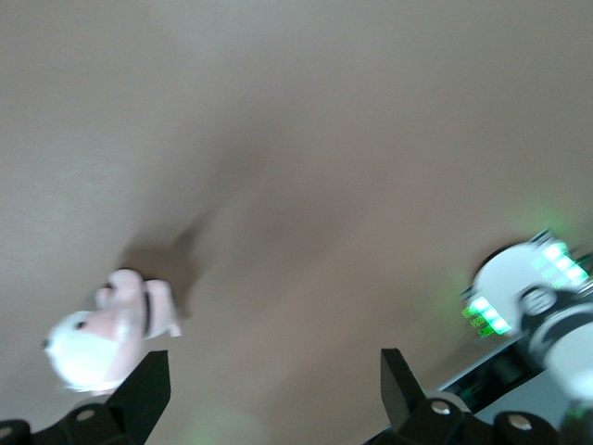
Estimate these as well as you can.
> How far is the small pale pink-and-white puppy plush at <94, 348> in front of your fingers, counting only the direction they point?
About 27.7 centimeters
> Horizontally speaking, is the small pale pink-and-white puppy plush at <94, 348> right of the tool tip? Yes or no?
No
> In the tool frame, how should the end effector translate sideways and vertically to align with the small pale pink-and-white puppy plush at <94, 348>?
Left 24.7 centimeters / down 13.1 centimeters
